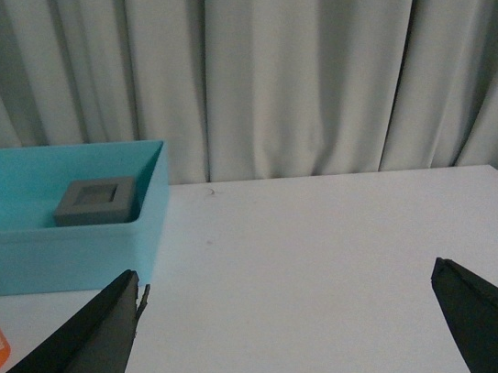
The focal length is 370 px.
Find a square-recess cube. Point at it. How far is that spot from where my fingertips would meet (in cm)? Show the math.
Where the fingertips would meet: at (270, 273), depth ≈ 10.0 cm
Square-recess cube: at (91, 201), depth ≈ 48.0 cm
Ahead = object depth - fingertip depth = 48.0 - 10.0 = 38.0 cm
Right of the fingertips ≈ -20.6 cm
Down from the fingertips ≈ -1.0 cm
Straight-line distance = sqrt(ahead^2 + right^2 + down^2) = sqrt(38.0^2 + (-20.6)^2 + (-1.0)^2) = 43.2 cm
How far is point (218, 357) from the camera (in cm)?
37.2
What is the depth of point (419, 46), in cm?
55.5
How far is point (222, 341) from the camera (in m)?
0.389
